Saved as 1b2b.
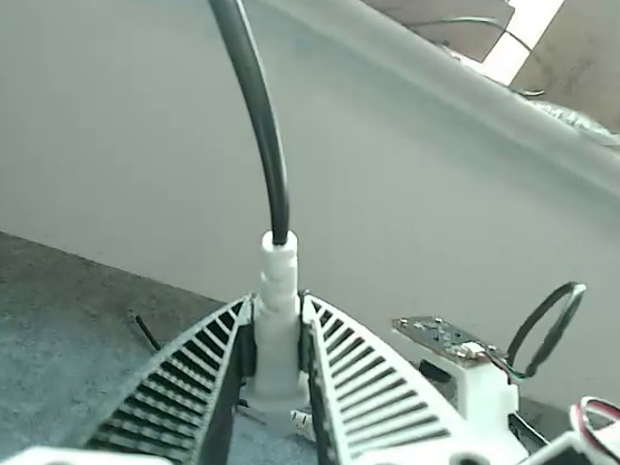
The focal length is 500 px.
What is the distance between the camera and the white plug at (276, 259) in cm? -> About 11.9 cm
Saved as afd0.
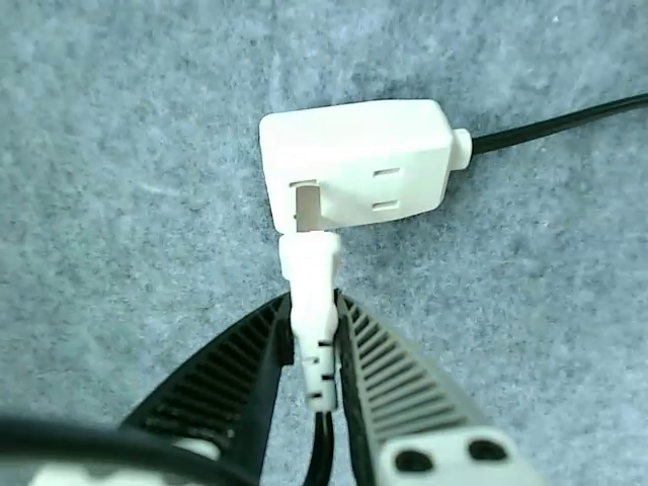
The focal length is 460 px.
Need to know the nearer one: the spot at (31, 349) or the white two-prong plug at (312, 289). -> The white two-prong plug at (312, 289)
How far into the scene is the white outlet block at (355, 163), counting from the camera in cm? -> About 11.9 cm
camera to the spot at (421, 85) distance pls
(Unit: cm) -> About 13.1 cm
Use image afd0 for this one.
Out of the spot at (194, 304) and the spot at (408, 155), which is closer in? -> The spot at (408, 155)
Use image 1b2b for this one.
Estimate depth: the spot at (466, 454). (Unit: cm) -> About 7.8 cm
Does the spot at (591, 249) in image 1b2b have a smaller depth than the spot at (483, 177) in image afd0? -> No
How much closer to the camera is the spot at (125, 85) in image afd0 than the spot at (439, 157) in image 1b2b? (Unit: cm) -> 30.8 cm
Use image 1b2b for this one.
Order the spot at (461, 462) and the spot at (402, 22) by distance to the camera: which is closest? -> The spot at (461, 462)
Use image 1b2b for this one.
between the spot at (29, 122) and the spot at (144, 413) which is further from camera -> The spot at (29, 122)
